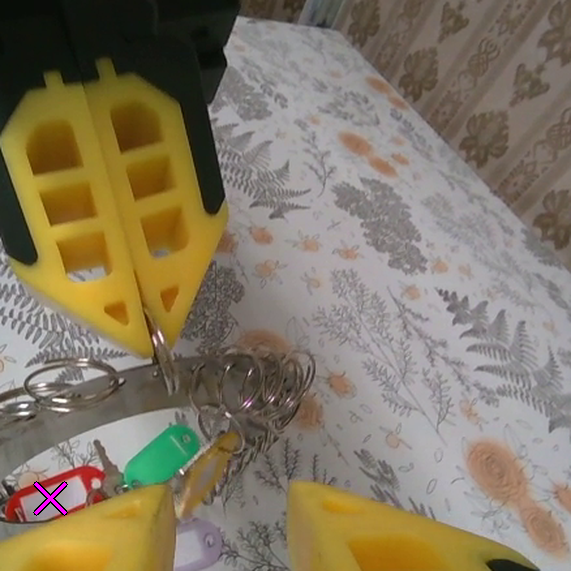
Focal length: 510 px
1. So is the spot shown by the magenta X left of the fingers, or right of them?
left
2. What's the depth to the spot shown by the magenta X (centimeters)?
24.4 cm
